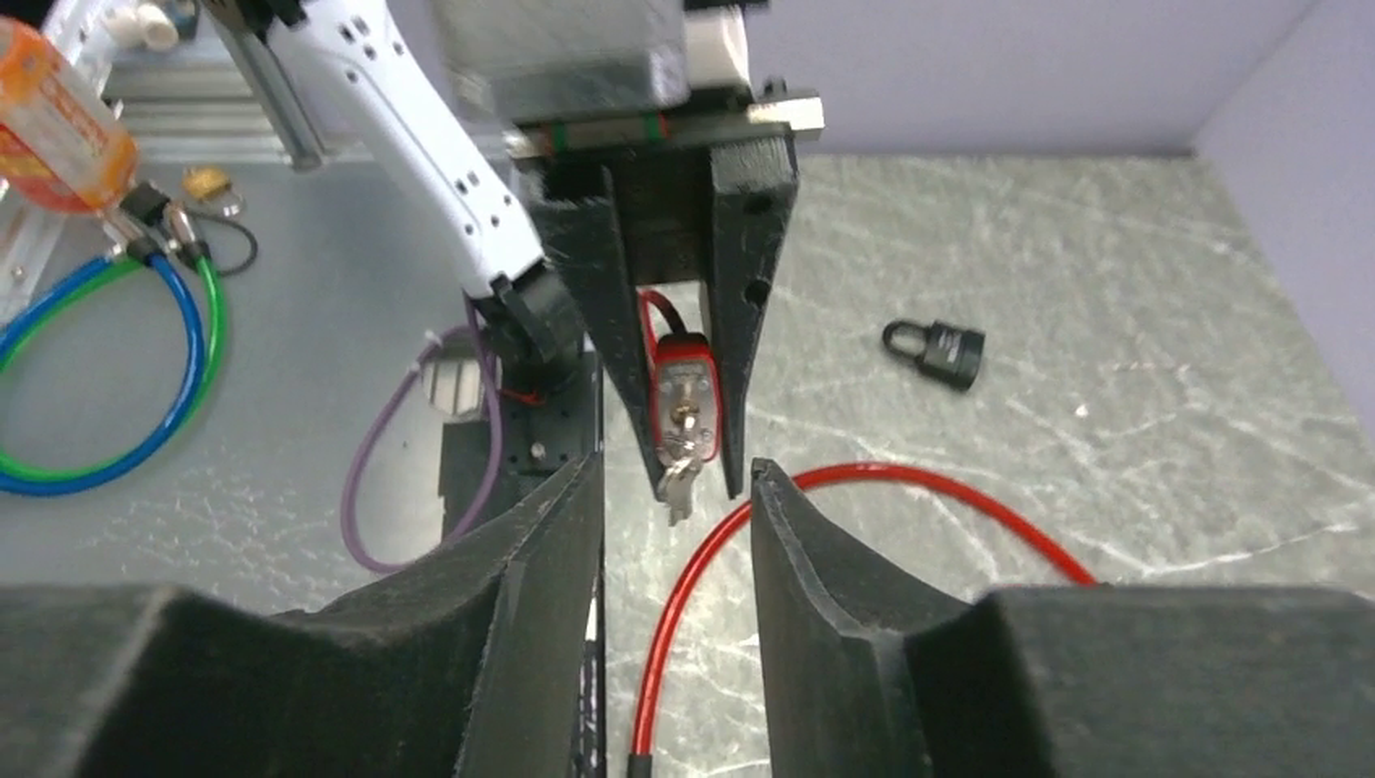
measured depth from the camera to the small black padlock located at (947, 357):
63.0 centimeters
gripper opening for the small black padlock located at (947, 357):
5.2 centimeters
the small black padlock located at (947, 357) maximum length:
8.8 centimeters
